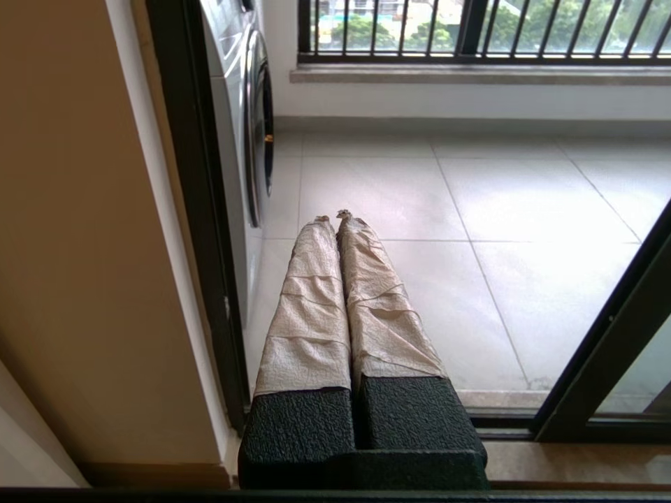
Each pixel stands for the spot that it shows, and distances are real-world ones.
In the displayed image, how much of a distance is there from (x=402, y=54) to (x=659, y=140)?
1.229 meters

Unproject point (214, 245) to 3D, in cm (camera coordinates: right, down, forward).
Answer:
(-18.0, -0.8, 66.0)

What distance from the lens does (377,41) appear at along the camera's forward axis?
87.85 inches

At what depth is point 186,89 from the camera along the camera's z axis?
1.667 ft

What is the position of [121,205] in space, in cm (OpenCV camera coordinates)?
(-25.0, -5.3, 51.0)

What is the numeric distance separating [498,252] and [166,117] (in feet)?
4.301

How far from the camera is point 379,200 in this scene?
1.784 meters

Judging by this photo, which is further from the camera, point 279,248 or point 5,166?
point 279,248

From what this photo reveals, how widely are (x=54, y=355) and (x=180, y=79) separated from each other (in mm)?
508

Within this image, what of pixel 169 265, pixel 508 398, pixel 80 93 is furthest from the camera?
pixel 508 398

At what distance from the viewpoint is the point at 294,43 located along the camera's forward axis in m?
2.109

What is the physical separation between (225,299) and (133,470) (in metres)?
0.498

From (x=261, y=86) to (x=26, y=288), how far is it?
0.799 meters

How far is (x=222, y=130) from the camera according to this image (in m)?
0.846

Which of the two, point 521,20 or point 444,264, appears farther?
point 521,20

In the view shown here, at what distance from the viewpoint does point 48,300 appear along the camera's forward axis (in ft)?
2.024

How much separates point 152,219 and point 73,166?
10.1cm

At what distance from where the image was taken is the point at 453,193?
1843 mm

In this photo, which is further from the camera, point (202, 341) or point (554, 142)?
point (554, 142)

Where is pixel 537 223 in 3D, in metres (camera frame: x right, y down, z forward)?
(0.736, -0.102, 1.721)

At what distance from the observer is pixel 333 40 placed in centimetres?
222.6

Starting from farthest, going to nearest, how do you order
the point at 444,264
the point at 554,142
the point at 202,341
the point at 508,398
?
1. the point at 554,142
2. the point at 444,264
3. the point at 508,398
4. the point at 202,341

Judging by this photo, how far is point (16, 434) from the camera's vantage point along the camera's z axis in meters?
0.674
